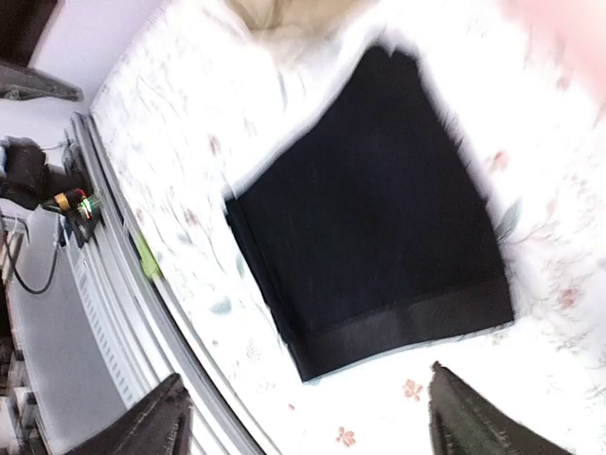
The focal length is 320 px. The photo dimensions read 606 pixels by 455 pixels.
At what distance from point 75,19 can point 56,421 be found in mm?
755

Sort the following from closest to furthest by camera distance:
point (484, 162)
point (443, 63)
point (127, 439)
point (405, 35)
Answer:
1. point (127, 439)
2. point (484, 162)
3. point (443, 63)
4. point (405, 35)

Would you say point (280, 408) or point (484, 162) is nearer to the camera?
point (484, 162)

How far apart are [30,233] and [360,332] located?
78.8 cm

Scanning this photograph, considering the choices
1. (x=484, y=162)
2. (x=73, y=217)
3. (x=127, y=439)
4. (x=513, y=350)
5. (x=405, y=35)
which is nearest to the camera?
(x=127, y=439)

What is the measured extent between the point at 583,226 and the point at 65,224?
68.8 cm

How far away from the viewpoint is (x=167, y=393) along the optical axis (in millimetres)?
85

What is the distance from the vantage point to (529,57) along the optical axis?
0.649 ft

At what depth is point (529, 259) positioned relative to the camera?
0.591 feet

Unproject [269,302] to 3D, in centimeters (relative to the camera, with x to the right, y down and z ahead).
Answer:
(-2.8, 6.2, 25.3)

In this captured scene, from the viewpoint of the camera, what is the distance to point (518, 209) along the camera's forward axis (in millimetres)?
189

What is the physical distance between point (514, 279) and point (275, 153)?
22.2 centimetres

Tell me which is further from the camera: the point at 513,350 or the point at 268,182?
the point at 268,182

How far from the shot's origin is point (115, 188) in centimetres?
40.8

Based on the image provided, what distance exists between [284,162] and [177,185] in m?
0.14

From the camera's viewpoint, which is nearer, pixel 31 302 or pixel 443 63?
pixel 443 63

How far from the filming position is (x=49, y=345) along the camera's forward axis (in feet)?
1.49

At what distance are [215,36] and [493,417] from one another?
469 mm

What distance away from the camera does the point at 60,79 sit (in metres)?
0.45

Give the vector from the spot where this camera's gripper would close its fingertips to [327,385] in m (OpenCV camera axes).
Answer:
(0.016, 0.069, 0.132)

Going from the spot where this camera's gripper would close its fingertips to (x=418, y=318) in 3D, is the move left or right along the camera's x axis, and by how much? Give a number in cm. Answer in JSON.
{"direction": "right", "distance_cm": 7.5}

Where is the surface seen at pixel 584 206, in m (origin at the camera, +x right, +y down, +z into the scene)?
(0.195, -0.013, 0.166)

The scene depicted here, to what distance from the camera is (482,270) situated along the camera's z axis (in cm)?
19.0

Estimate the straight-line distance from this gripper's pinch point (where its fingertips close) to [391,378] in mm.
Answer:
140

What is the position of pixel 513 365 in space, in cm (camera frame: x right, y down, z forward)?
(13.9, 9.3, 17.1)

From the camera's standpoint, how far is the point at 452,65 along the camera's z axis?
0.23 meters

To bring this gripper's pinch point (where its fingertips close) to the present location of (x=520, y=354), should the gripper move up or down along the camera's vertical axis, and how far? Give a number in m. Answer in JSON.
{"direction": "down", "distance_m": 0.034}
